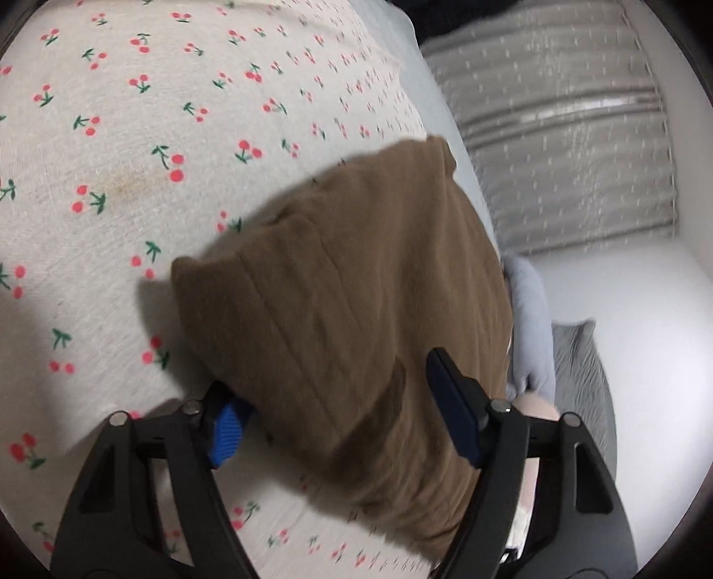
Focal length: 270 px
- Along the viewing direction, how far away is the surface at (530, 116)? Tell me briefly.
- Its depth is about 141.7 centimeters.
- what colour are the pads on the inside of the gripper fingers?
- dark blue
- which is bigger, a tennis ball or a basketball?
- a basketball is bigger than a tennis ball.
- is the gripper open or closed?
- open
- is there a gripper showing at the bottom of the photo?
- yes, two black gripper fingers can be seen at the bottom.
